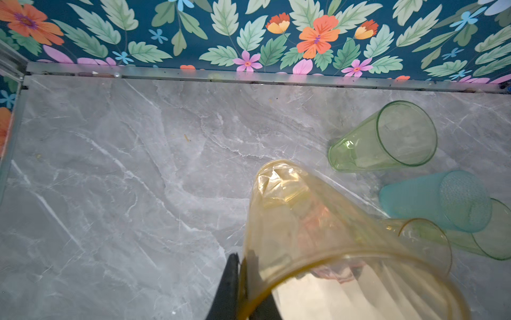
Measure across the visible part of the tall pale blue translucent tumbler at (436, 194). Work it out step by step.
Real size ~ 6.5 cm
Edge pixels: (433, 221), (439, 173)
Size in the image = sqrt((439 - 433)**2 + (221 - 173)**2) = 48 px
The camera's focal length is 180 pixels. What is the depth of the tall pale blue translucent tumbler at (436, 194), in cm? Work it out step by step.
Depth = focal length * real size / size in the image = 180 * 6.5 / 48 = 24.4 cm
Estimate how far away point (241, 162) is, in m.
0.35
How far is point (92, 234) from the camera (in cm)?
30.8
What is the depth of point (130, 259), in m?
0.30
